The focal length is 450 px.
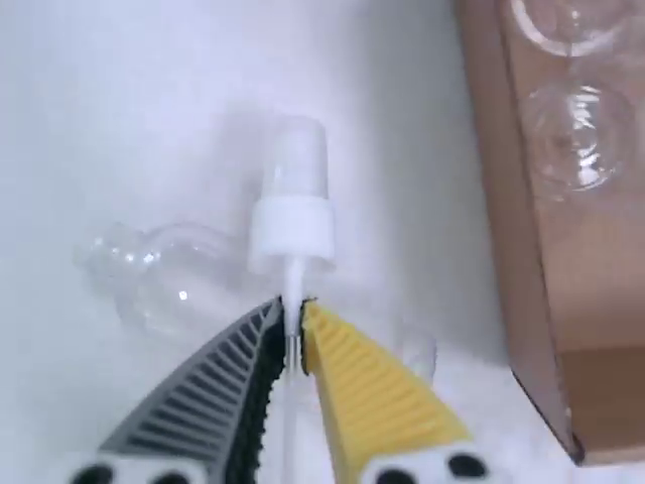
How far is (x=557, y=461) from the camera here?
6.67 inches

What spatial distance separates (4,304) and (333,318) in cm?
14.3

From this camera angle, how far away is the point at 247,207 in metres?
0.17

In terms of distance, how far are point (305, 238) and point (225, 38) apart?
0.08 metres

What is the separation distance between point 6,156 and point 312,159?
0.12 m

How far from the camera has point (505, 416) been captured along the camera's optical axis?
0.17 m

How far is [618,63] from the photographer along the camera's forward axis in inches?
5.74

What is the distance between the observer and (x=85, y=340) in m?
0.18

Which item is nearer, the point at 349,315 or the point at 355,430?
the point at 355,430

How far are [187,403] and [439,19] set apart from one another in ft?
0.46

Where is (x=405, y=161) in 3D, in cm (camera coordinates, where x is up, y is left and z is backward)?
(2.9, -2.9, -16.0)

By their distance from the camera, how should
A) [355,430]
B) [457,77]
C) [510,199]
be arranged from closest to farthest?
[355,430], [510,199], [457,77]

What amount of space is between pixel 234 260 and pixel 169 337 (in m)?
0.04

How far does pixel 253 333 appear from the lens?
0.12m

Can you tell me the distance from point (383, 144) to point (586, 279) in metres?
0.08

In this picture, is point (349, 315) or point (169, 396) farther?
point (349, 315)

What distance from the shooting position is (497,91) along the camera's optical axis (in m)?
0.12

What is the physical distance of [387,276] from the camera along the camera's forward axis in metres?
0.17

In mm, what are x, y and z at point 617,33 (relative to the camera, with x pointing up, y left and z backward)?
(67, -94, -145)

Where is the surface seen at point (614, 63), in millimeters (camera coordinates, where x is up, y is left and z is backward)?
(58, -93, -146)

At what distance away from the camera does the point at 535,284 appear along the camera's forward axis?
0.12m

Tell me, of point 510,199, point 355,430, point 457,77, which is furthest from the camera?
point 457,77
